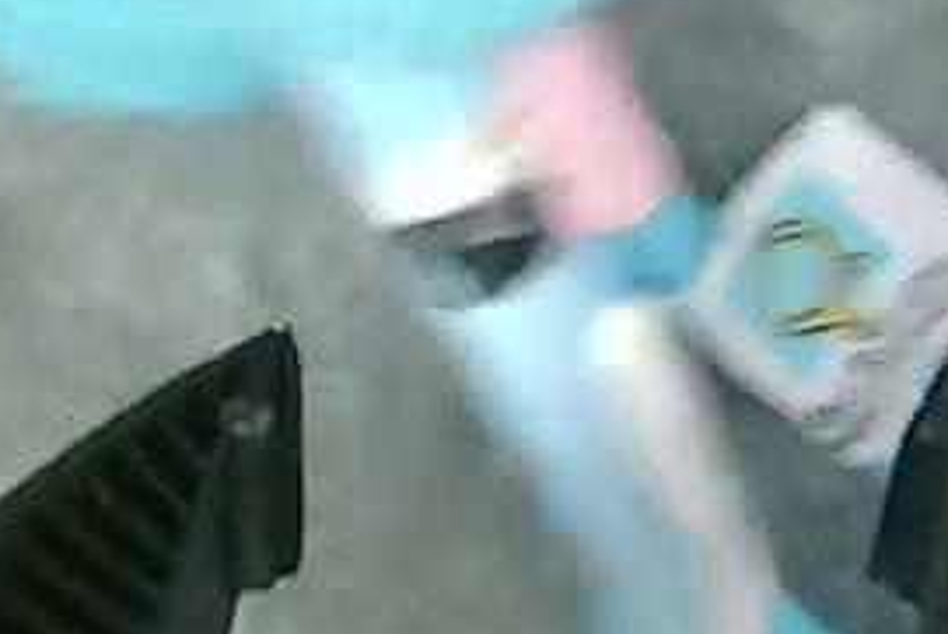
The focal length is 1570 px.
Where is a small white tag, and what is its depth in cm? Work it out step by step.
Pixel: (848, 271)
Opposite edges: (760, 394), (928, 170)
Apparent span = sqrt((928 - 760)**2 + (394 - 170)**2) = 280 px
Actual span ~ 3.0 cm
Distance from the camera = focal length * actual span / apparent span = 1570 * 3.0 / 280 = 16.8 cm
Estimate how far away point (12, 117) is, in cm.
15.4
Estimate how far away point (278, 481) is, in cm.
12.1
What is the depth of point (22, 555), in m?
0.101
